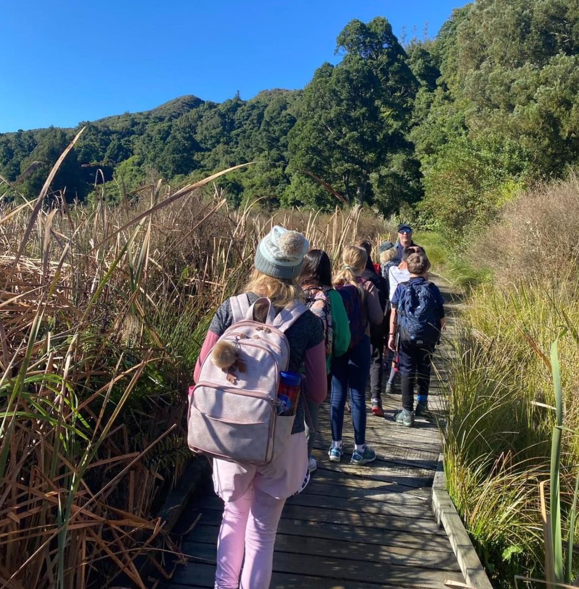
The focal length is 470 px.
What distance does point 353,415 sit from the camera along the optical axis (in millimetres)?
3207

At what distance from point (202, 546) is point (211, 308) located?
4.65 ft

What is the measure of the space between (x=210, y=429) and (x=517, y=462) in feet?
7.45

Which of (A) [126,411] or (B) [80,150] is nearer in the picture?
(A) [126,411]

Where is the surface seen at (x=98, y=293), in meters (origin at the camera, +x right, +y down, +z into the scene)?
(-0.57, 0.00, 1.41)

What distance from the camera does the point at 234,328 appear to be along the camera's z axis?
1740 millimetres

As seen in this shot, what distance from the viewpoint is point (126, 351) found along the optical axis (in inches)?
86.3

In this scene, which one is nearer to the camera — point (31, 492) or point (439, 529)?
point (31, 492)

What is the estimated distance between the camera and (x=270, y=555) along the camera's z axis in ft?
6.23

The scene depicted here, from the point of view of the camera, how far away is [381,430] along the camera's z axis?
3.88 metres

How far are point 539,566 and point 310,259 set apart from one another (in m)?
2.12

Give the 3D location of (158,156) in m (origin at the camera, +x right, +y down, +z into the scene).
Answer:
(-3.06, -3.21, 11.00)

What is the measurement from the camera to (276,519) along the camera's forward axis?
189 centimetres

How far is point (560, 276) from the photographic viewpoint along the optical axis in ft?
22.7

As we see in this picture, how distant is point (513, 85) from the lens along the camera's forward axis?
20.2 m

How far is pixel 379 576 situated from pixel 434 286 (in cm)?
223

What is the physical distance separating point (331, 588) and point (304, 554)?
26 cm

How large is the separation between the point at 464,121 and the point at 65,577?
91.5 ft

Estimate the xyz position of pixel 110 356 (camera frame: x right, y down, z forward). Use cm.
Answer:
(-82, 29, 217)

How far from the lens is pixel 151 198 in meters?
2.55

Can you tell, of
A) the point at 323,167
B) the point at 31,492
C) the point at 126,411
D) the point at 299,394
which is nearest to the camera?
the point at 31,492

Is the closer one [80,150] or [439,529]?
[439,529]

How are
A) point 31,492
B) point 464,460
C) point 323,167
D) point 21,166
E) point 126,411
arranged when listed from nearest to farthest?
point 31,492, point 126,411, point 464,460, point 21,166, point 323,167
